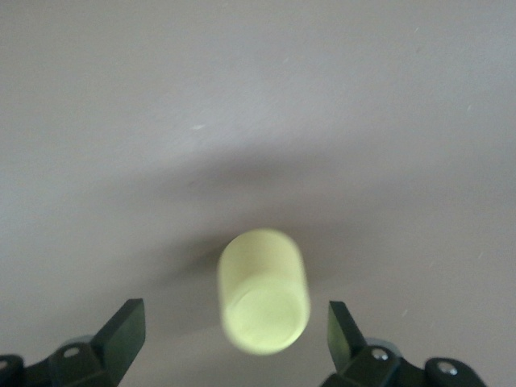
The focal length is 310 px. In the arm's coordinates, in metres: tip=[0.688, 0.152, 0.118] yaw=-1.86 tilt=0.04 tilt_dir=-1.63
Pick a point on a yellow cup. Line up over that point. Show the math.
Yellow cup: pixel (264, 297)
Going straight down, the gripper lands at: (241, 271)
Gap right in the image ~ 0.015 m
Gap up in the image ~ -0.012 m
Image right, in the arm's axes = (cos(yaw), sin(yaw)) = (cos(-1.86), sin(-1.86)) = (-0.285, -0.958)
Image up, in the arm's axes = (-sin(yaw), cos(yaw)) = (0.958, -0.285)
Move = gap right * image right + gap up * image up = 0.015 * (-0.285, -0.958) + (-0.012) * (0.958, -0.285) = (-0.016, -0.011) m
New position = tip + move = (0.688, 0.152) + (-0.016, -0.011) = (0.672, 0.141) m
Distance to move = sqrt((-0.016)**2 + (-0.011)**2) = 0.019 m
Lined up before the move (within 0.02 m)? 0.019 < 0.02, so yes
